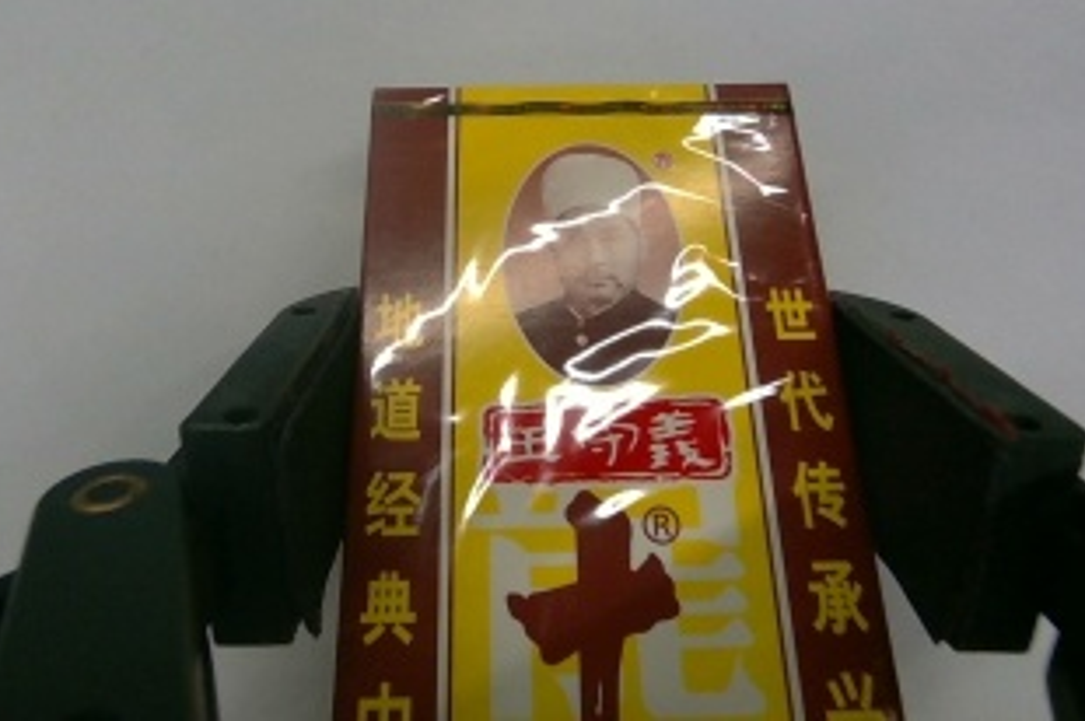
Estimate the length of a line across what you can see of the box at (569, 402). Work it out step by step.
Physical span ≈ 5.0 cm
Edge pixels: (358, 402), (841, 402)
Span in pixels = 841 - 358 = 483 px
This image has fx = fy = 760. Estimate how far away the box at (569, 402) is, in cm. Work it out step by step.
Distance = focal length · physical span / span in pixels = 760 · 5.0 / 483 = 7.9 cm
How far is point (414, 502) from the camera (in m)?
0.075
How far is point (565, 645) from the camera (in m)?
0.069
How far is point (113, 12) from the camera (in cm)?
14.1
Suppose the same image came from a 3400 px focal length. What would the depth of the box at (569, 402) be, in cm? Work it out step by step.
Distance = focal length · physical span / span in pixels = 3400 · 5.0 / 483 = 35.2 cm
